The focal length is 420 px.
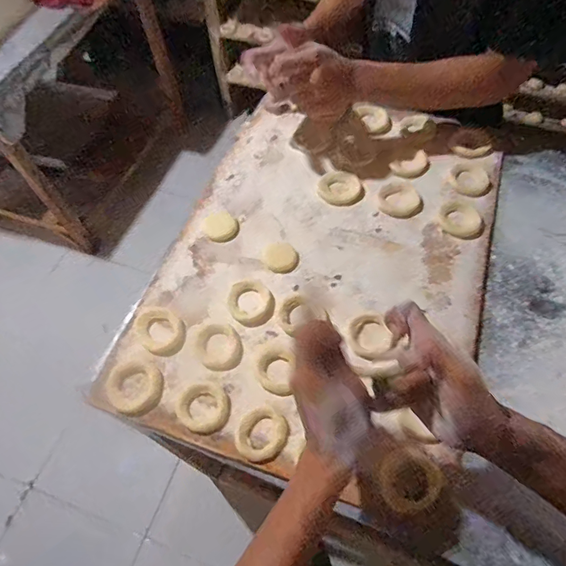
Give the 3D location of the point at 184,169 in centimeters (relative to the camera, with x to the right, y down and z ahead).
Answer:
(-46.5, -53.5, 196.4)

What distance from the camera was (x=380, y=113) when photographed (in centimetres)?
71.9

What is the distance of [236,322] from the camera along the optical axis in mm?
537

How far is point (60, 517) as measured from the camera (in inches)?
51.98

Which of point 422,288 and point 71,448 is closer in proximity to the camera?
point 422,288

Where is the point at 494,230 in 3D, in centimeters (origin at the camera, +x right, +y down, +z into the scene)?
(30.8, -7.6, 60.6)

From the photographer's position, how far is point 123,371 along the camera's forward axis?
50.7cm

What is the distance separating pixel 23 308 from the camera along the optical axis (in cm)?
178.5

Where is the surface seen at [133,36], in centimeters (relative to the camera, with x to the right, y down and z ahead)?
(-63.0, -104.1, 176.0)

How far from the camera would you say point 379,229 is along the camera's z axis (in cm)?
60.5

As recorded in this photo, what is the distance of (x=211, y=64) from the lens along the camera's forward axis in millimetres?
2022

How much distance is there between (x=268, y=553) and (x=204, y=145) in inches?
81.40

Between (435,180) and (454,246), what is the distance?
0.12 meters

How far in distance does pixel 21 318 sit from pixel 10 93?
0.95 metres

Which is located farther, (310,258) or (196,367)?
(310,258)

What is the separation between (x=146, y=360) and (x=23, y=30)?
4.132 feet

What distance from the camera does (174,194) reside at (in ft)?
6.51

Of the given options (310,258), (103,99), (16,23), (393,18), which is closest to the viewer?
(310,258)

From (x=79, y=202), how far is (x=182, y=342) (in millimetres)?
1466

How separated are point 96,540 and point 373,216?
53.15 inches

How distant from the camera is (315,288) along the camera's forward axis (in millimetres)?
558

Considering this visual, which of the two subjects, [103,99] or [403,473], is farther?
[103,99]

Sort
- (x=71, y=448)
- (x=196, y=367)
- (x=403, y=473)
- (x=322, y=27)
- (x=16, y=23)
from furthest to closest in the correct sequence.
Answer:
(x=71, y=448) → (x=16, y=23) → (x=322, y=27) → (x=196, y=367) → (x=403, y=473)
